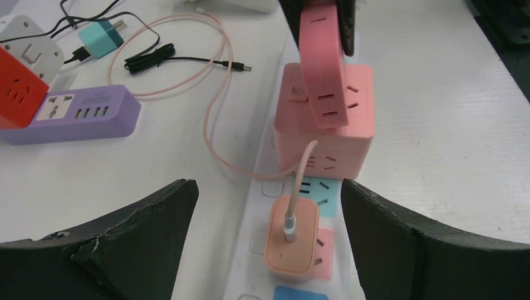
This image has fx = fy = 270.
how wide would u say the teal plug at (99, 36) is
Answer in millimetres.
41
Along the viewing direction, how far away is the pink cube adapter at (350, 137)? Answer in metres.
0.170
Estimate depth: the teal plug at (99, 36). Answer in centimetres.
36.8
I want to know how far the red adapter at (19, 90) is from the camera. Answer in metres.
0.273
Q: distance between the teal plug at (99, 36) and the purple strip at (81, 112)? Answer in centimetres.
14.6
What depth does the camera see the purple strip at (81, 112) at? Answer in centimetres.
28.6
